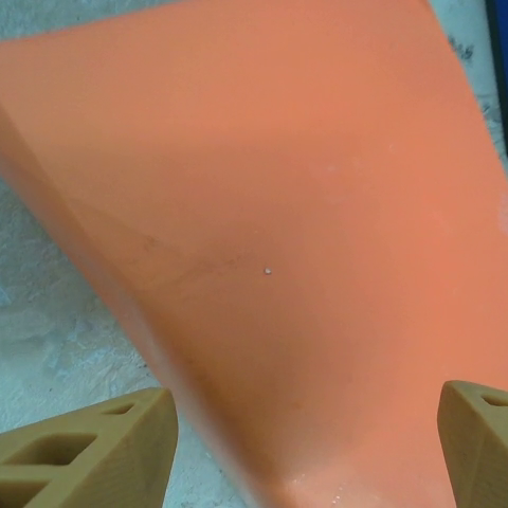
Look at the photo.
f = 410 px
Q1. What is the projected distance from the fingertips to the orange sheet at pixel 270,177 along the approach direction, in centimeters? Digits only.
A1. 4.1

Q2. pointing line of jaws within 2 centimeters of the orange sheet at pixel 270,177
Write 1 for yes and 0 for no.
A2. 0

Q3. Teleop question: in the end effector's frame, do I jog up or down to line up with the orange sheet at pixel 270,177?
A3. up

